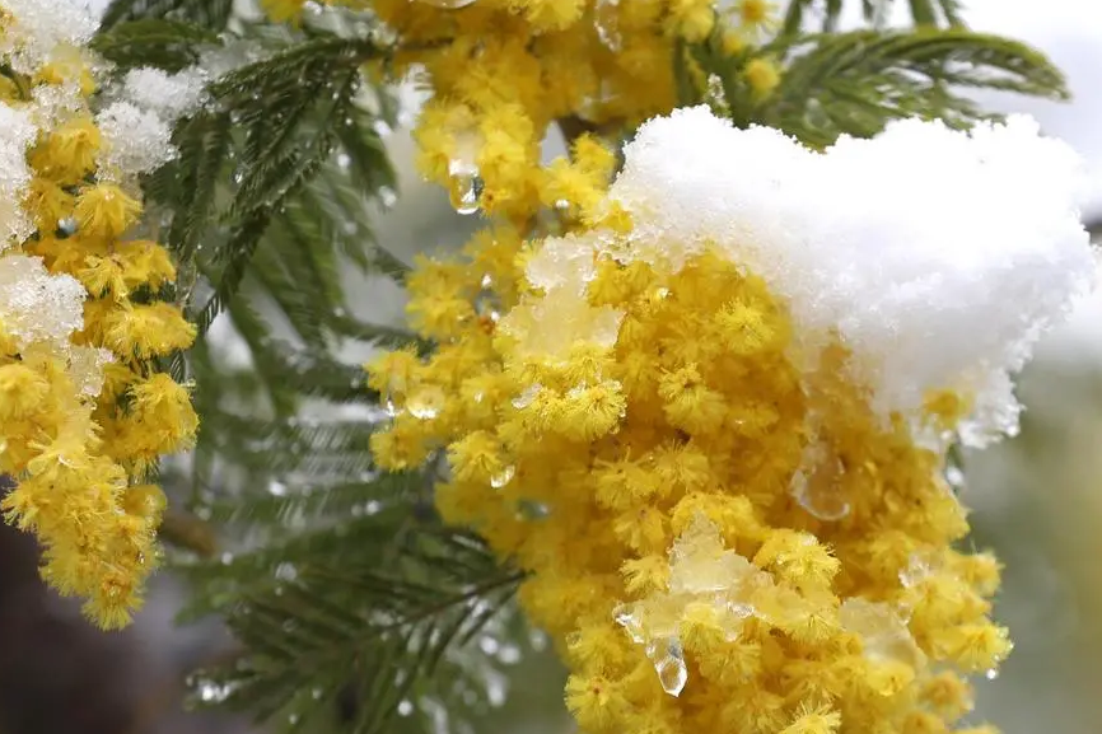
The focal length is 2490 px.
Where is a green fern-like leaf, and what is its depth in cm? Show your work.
Position in the image: (364, 635)
Edge pixels: (206, 700), (507, 569)
Size in pixels = √((507 - 206)² + (700 - 569)²) = 328 px
Actual size ≈ 3.6 cm
Distance = focal length · actual size / size in pixels = 2490 · 3.6 / 328 = 27.3 cm
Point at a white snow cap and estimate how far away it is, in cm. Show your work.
Position in the image: (882, 242)
Edge pixels: (622, 169), (1077, 298)
Size in pixels = √((1077 - 622)² + (298 - 169)²) = 473 px
Actual size ≈ 4.6 cm
Distance = focal length · actual size / size in pixels = 2490 · 4.6 / 473 = 24.2 cm
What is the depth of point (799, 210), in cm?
23.9
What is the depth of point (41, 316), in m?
0.228
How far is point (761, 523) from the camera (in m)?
0.233
